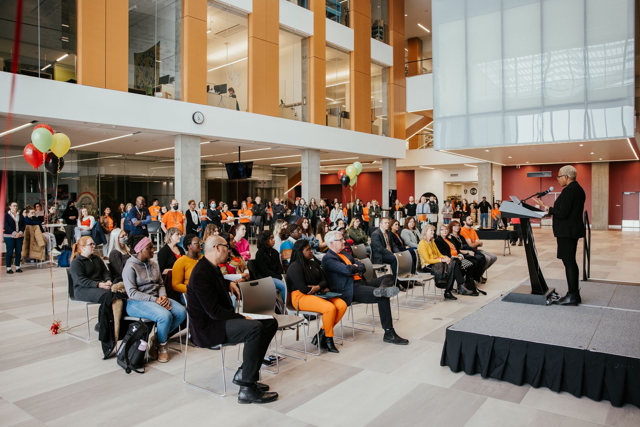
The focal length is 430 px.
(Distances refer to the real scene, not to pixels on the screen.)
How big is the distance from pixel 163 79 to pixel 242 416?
12.2m

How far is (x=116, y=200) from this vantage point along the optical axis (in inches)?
740

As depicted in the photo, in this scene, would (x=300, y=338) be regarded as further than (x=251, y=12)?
No

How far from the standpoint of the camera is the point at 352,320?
571cm

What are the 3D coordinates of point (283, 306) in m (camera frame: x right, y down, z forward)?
(-0.46, 1.17, 5.46)

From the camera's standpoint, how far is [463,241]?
867cm

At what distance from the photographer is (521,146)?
15.5 m

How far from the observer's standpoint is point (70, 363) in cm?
455

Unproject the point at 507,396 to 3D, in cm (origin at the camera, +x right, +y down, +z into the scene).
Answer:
(161, 157, 372)

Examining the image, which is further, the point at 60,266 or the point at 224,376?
the point at 60,266

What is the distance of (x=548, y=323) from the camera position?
4607mm

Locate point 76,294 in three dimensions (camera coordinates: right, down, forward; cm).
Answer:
(-286, 95, 512)

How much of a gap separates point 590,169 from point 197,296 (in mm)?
25631

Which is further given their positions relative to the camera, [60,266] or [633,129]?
[633,129]

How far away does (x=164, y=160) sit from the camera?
68.3 feet

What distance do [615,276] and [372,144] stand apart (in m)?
13.4

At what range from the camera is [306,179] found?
18.1 metres

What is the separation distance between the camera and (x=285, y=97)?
17.2 metres

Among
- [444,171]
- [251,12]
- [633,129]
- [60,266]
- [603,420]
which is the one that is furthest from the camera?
[444,171]

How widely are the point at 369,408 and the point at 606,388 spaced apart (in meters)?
1.98

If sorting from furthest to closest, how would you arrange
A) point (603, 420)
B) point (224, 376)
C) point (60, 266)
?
1. point (60, 266)
2. point (224, 376)
3. point (603, 420)

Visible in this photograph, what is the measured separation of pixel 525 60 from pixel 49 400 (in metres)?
15.3

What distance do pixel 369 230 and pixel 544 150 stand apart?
848 centimetres
